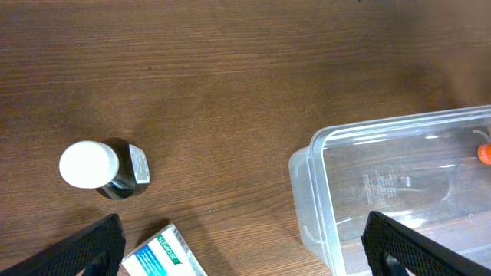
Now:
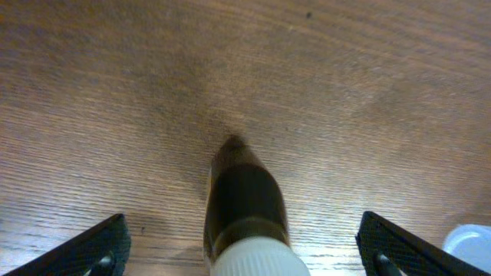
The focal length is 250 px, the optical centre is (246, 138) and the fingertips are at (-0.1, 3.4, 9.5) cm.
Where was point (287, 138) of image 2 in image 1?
[159, 134]
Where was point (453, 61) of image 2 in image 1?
[242, 65]
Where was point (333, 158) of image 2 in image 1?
[192, 137]
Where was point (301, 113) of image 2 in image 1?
[162, 118]
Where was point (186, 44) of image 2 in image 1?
[85, 103]
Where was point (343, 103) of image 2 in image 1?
[186, 105]
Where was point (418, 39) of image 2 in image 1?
[216, 61]
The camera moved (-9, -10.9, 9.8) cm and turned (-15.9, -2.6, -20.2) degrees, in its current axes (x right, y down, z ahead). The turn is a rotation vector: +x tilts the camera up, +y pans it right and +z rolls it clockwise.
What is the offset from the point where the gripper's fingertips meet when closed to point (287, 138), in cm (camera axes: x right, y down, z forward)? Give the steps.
In image 1: (159, 134)
Lens distortion: small
Corrected for the turn = (159, 134) rotated by (15.9, 2.6, 20.2) degrees = (186, 34)
Shift in y = 34 - 138 = -104 px
Pixels from centre = 34 - 138 = -104 px
Depth = (focal length * move down - pixels from centre * move ahead) / shift = (250 * (-10.9) - (-104) * 9.8) / (-104) = (-2725 - (-1019.2)) / (-104) = -1705.8 / (-104) = 16.4 cm
Right of the camera = (x - centre x) * depth / focal length = (287 - 246) * 16.4 / 250 = 2.7 cm
Down from the camera = (y - centre y) * depth / focal length = (138 - 138) * 16.4 / 250 = 0.0 cm
From the fingertips = (right, down, depth) - fingertips = (2.7, 0.0, 16.4) - (-0.1, 3.4, 9.5) = (2.8, -3.4, 6.9) cm
Between the fingers? no
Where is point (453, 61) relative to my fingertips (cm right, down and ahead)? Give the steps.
In image 1: (242, 65)
Lens distortion: small
Corrected for the turn = (242, 65) rotated by (15.9, 2.6, 20.2) degrees = (296, -12)
Shift in x = 296 - 453 = -157 px
Pixels from centre = 296 - 246 = 50 px
Depth = (focal length * move right - pixels from centre * move ahead) / shift = (250 * (-9) - 50 * 9.8) / (-157) = (-2250 - 490) / (-157) = -2740 / (-157) = 17.5 cm
Right of the camera: about 14.7 cm
Down from the camera: about -5.5 cm
From the fingertips = (right, down, depth) - fingertips = (14.7, -5.5, 17.5) - (-0.1, 3.4, 9.5) = (14.8, -8.9, 8.0) cm
Between the fingers? no
